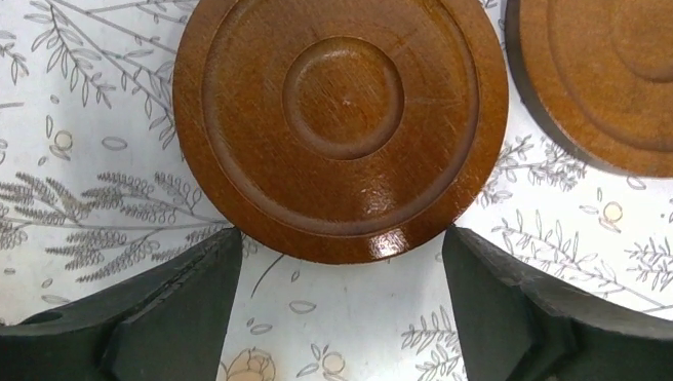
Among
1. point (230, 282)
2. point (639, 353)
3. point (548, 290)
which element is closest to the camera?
point (639, 353)

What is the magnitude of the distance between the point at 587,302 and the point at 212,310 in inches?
3.35

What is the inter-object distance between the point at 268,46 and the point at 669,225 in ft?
0.53

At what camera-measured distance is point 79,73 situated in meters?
0.15

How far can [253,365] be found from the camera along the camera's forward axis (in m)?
0.16

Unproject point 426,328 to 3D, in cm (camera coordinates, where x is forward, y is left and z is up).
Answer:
(15.9, -3.3, -5.0)

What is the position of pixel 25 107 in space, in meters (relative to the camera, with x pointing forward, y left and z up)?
(0.149, 0.104, 0.028)

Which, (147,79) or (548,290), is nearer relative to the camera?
(548,290)

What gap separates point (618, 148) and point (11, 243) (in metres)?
0.21

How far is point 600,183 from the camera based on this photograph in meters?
0.16

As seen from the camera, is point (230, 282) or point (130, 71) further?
point (130, 71)

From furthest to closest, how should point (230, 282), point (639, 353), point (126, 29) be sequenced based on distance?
point (126, 29)
point (230, 282)
point (639, 353)

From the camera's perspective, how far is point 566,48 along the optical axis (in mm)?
148

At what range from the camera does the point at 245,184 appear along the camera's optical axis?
0.14 metres

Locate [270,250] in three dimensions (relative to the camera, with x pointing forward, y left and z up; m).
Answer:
(0.155, 0.023, -0.021)

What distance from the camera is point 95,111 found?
15.0cm

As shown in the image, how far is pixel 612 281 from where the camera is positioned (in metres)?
0.16

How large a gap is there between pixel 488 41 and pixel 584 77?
0.04m

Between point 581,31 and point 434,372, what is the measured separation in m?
0.13

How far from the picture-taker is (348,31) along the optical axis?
138 mm

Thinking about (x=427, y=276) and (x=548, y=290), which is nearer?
(x=548, y=290)

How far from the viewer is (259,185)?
0.14 metres
